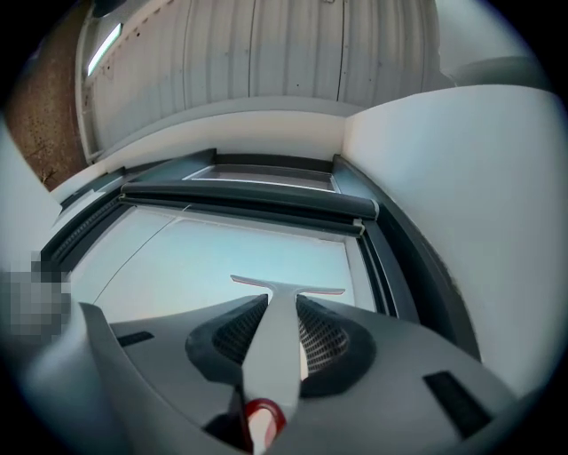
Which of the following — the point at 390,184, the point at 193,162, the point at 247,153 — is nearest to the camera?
the point at 390,184

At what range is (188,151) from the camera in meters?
0.895

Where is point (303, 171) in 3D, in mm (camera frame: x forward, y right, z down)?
(818, 131, -382)

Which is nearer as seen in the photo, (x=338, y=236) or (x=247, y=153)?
(x=338, y=236)

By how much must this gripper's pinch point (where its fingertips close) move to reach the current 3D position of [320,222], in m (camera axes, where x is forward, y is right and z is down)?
(0.127, 0.075, -0.068)

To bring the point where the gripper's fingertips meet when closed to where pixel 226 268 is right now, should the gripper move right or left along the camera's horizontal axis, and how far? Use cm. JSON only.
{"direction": "left", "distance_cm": 9.8}

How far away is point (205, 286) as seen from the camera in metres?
0.204

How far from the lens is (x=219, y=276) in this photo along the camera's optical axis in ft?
0.729

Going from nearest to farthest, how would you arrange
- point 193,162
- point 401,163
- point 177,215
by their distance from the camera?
1. point 401,163
2. point 177,215
3. point 193,162

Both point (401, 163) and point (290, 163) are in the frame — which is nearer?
point (401, 163)

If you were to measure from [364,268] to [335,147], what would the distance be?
0.839 metres

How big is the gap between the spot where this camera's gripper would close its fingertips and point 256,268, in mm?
143

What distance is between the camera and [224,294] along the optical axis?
19.7cm

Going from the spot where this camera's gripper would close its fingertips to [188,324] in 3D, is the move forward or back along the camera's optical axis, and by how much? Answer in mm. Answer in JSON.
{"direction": "back", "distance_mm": 58}

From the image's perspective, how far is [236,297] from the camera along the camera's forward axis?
0.195 meters

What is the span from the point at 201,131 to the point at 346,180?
109.1cm

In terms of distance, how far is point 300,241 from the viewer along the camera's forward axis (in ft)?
0.997

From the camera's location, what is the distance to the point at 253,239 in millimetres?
301

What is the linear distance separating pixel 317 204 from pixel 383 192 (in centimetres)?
19.9

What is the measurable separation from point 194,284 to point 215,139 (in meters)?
1.055

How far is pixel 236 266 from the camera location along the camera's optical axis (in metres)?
0.242

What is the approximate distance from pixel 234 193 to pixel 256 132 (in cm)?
78.3

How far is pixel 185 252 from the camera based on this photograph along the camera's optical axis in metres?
0.257

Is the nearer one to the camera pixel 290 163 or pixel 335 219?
pixel 335 219

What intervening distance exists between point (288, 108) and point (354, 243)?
0.884 metres

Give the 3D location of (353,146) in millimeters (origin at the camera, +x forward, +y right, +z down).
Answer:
(537, 340, -408)

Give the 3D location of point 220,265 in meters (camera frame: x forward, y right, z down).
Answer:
(0.242, -0.120, 0.066)
